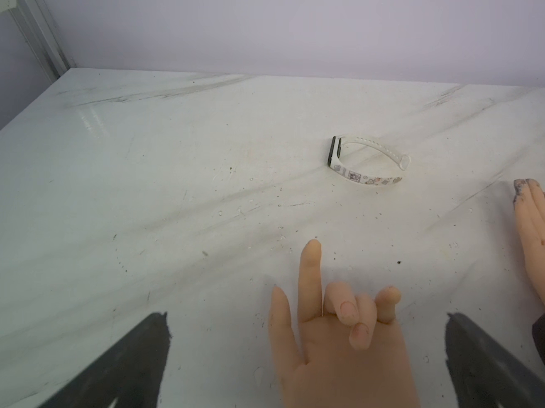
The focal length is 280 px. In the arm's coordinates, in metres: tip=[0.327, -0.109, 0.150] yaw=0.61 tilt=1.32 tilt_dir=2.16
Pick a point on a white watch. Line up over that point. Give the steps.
White watch: pixel (400, 158)
Going straight down, the gripper lands at: (297, 405)
Error right in the image ≈ 0.123 m
Error up in the image ≈ 0.236 m
Image right, in the arm's axes = (cos(yaw), sin(yaw)) = (cos(0.61), sin(0.61)) = (0.820, 0.573)
Image up, in the arm's axes = (-sin(yaw), cos(yaw)) = (-0.573, 0.820)
Move = error right × image right + error up × image up = 0.123 × (0.820, 0.573) + 0.236 × (-0.573, 0.820) = (-0.034, 0.264) m
Goal = tip + move = (0.327, -0.109) + (-0.034, 0.264) = (0.293, 0.155) m
Length of the move = √((-0.034)² + 0.264²) = 0.266 m
Already lined up (within 0.02 m)? 0.266 ≥ 0.02, so no
